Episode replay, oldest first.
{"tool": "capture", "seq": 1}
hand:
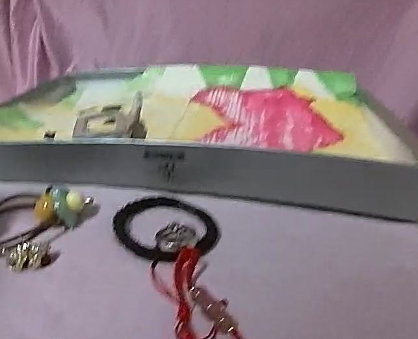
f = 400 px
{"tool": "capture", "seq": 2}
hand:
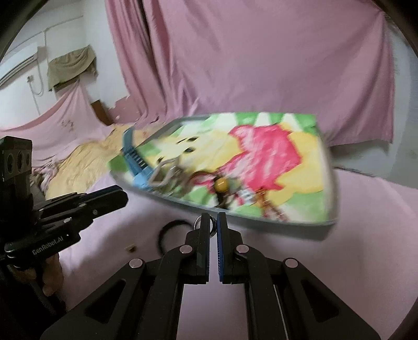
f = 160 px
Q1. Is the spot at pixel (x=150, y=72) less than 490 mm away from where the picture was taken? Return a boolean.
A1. false

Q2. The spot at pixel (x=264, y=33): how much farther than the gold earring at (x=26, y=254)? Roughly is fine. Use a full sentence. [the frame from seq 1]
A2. The camera's distance to the spot at pixel (x=264, y=33) is greater than its distance to the gold earring at (x=26, y=254) by 818 mm.

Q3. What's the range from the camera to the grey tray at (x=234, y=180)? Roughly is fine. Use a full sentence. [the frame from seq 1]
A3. The z-distance from the camera to the grey tray at (x=234, y=180) is 230 mm.

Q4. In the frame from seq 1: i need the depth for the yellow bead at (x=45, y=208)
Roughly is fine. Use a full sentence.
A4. The yellow bead at (x=45, y=208) has a depth from the camera of 205 mm.

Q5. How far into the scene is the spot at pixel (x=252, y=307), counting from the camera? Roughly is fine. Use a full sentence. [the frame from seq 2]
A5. By my estimate, the spot at pixel (x=252, y=307) is 42 mm from the camera.

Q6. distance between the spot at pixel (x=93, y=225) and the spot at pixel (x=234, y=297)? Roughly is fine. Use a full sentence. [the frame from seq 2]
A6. Between the spot at pixel (x=93, y=225) and the spot at pixel (x=234, y=297), the distance is 241 mm.

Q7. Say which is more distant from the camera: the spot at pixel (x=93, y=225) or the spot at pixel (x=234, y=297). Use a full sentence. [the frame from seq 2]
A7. As for the spot at pixel (x=93, y=225) and the spot at pixel (x=234, y=297), the farther away is the spot at pixel (x=93, y=225).

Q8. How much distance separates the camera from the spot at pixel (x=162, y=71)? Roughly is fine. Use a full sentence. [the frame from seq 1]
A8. The estimated depth of the spot at pixel (x=162, y=71) from the camera is 457 mm.

